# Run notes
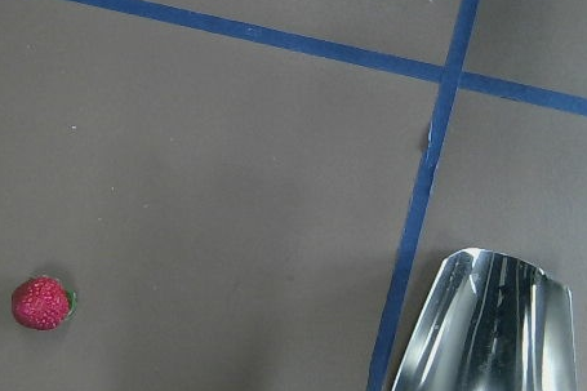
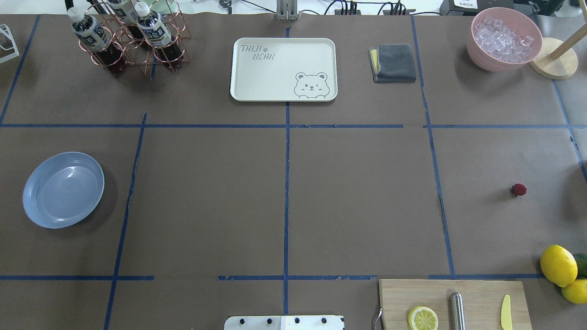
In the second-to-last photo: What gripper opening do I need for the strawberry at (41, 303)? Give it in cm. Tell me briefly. 3.5cm wide.
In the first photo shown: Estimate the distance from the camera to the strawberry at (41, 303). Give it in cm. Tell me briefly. 34.1cm from the camera.
